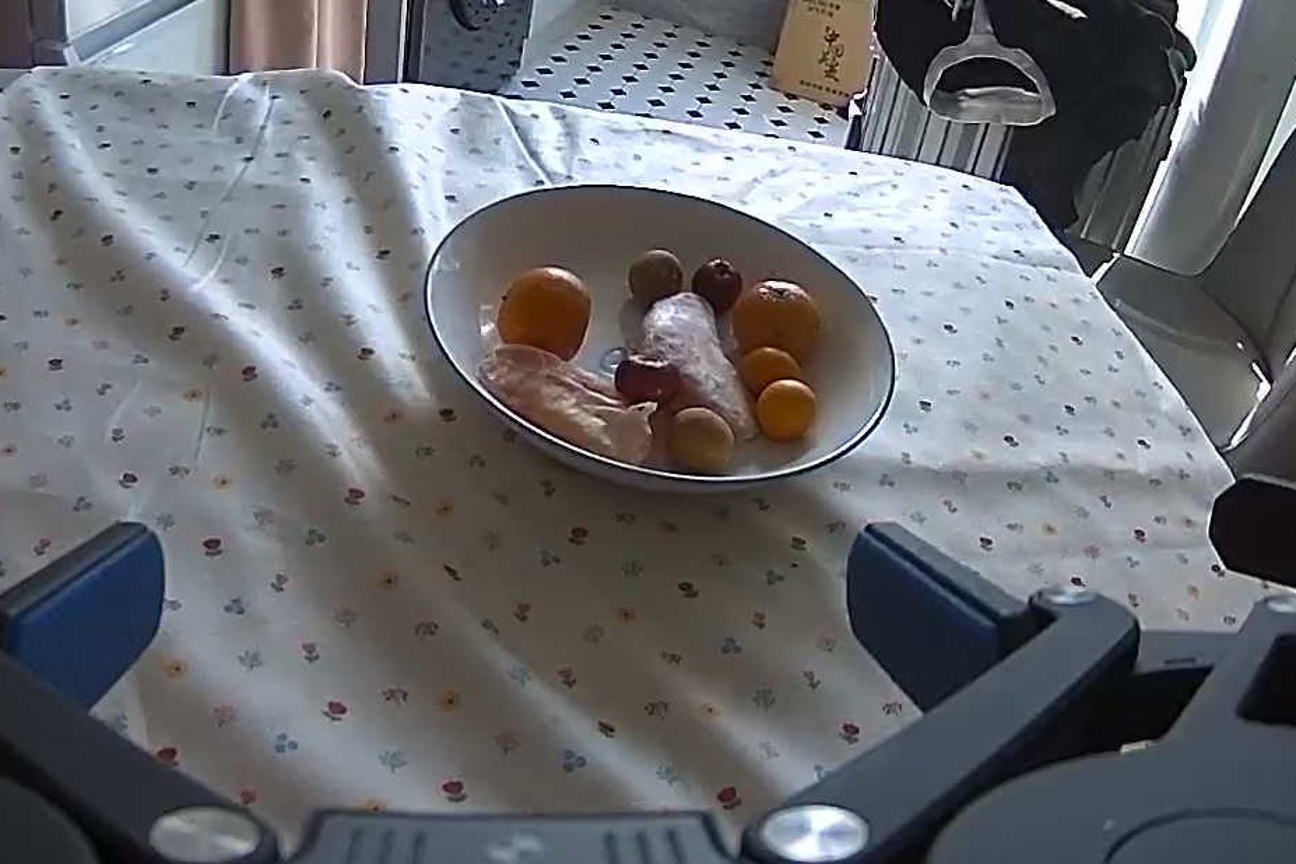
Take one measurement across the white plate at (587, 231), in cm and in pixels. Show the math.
True size: about 20.5 cm
Edges: (424, 293), (892, 387)
Size in the image = sqrt((892 - 424)^2 + (387 - 293)^2) = 477 px
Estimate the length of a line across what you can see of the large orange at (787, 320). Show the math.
True size: about 4.2 cm
Edges: (732, 312), (820, 326)
Size in the image = sqrt((820 - 732)^2 + (326 - 312)^2) = 89 px
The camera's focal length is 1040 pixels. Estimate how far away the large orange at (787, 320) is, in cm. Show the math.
Distance = focal length * true size / size in the image = 1040 * 4.2 / 89 = 49.1 cm
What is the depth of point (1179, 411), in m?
0.49
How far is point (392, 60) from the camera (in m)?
1.88
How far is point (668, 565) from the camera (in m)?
0.38
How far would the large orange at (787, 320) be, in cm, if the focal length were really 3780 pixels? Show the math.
Distance = focal length * true size / size in the image = 3780 * 4.2 / 89 = 178.4 cm
